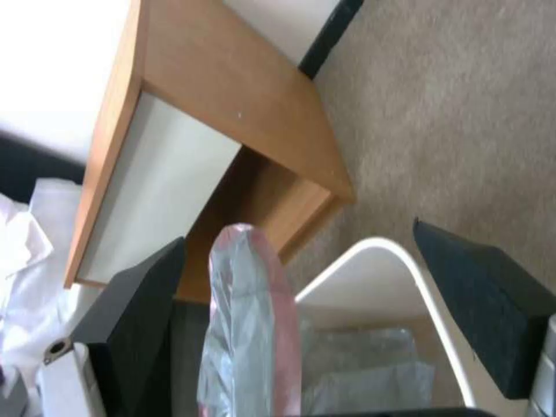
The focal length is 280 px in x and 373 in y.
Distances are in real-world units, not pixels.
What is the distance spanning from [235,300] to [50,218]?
61.1 cm

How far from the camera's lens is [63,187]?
2.353 feet

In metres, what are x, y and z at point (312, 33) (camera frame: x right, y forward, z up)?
(0.084, 0.714, 0.328)

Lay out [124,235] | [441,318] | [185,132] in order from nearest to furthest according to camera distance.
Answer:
1. [441,318]
2. [185,132]
3. [124,235]

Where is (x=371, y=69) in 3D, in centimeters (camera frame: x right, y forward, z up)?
(21.0, 64.1, 23.4)

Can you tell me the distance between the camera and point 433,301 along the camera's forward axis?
192 mm

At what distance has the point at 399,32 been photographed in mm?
599

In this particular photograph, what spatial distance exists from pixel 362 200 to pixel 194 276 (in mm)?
433

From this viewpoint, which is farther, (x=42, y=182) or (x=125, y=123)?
(x=42, y=182)

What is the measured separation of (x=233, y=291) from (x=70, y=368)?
8.31 inches

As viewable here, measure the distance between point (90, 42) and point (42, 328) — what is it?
17.78 inches

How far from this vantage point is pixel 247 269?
0.285 metres

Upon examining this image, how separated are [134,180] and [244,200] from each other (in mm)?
393

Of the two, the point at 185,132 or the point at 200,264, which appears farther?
the point at 200,264

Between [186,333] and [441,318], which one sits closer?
[441,318]

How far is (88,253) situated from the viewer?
48.6cm

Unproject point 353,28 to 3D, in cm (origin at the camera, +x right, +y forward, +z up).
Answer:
(18.5, 70.2, 33.4)

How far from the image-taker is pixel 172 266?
0.371ft

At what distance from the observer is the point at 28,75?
614 mm

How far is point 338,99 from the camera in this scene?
0.702 metres

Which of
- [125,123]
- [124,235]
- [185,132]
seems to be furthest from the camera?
[124,235]

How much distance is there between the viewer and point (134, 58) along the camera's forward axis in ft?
1.114

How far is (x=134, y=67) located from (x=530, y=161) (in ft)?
1.770
